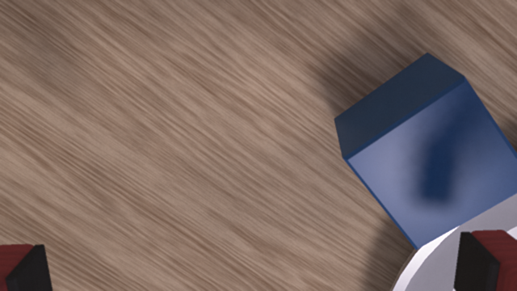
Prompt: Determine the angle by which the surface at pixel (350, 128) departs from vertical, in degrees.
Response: approximately 0 degrees

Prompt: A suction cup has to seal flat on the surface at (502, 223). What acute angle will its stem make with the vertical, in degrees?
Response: approximately 17 degrees

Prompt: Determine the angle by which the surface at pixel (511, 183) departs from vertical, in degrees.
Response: approximately 90 degrees

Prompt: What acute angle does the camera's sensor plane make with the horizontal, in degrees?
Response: approximately 22 degrees

